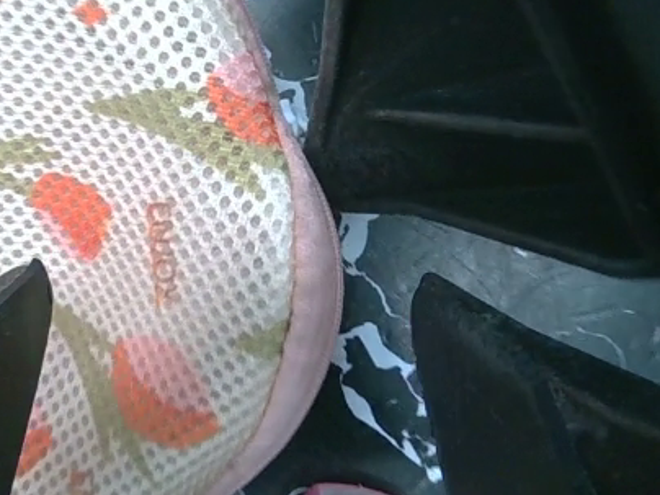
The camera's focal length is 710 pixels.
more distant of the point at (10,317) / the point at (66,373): point at (66,373)
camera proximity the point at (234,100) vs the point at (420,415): point at (234,100)
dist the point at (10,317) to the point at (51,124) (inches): 1.6
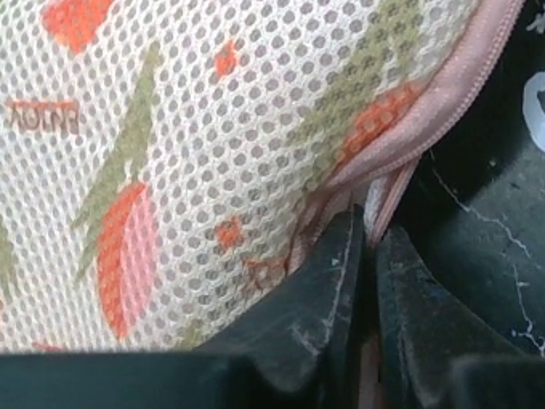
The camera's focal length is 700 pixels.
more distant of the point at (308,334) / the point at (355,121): point at (355,121)
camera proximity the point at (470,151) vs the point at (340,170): point at (340,170)
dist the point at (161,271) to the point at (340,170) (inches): 1.5
